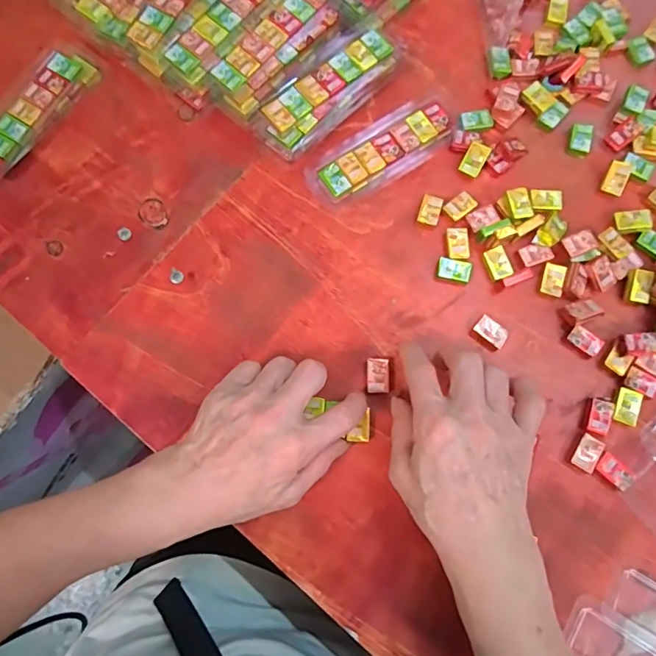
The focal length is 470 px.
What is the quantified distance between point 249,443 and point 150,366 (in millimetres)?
125

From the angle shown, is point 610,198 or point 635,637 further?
point 610,198

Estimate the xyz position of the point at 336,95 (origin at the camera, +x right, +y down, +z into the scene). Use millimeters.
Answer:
(7, -186, 377)

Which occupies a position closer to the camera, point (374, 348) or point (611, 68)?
point (374, 348)

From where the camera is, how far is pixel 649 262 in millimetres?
374

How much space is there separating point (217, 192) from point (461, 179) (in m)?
0.20

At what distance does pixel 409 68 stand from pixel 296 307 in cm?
23.9

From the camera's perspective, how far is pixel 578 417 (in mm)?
355

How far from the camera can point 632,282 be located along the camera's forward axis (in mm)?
366

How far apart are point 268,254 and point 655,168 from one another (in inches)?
12.92

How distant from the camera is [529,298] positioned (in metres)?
0.37

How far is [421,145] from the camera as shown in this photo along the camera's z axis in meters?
0.39

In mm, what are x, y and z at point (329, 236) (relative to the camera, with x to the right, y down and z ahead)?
(1, -75, 385)

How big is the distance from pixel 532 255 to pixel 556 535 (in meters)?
0.21

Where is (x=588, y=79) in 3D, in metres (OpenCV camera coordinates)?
(0.222, -0.212, 0.401)

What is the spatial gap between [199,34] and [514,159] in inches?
10.98

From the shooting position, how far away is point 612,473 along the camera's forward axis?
1.107 ft

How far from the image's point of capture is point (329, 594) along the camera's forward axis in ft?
1.07

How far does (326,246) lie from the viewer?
384 millimetres

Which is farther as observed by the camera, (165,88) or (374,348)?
(165,88)

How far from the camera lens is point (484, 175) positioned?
1.296 feet
